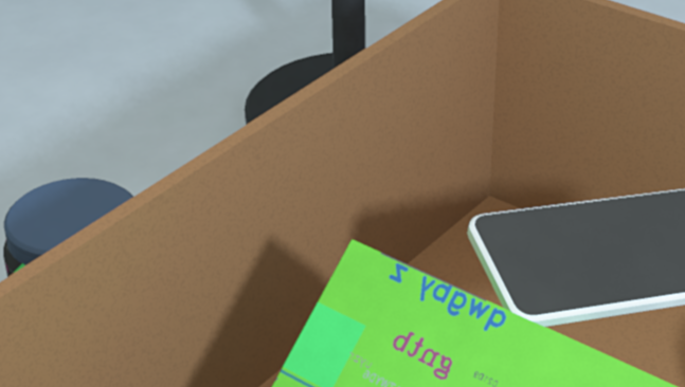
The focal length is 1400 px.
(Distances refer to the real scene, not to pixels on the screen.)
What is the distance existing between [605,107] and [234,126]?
0.994 ft

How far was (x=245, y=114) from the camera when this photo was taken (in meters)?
1.036

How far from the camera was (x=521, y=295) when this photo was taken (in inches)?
25.60

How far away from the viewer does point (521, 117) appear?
2.971ft

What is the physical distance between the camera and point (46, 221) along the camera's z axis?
76.4 centimetres

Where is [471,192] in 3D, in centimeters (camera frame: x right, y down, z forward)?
(8.6, 0.0, 93.4)

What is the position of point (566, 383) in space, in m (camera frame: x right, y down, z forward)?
(0.095, 0.080, 0.593)

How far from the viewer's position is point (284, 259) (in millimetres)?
779

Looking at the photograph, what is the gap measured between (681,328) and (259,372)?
254 millimetres

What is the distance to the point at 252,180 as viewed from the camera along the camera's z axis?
72.8cm

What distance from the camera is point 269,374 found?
809 mm

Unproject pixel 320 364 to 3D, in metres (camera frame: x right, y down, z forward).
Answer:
(-0.010, 0.078, 0.644)

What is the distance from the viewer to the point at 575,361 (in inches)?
23.42

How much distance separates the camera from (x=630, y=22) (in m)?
0.818
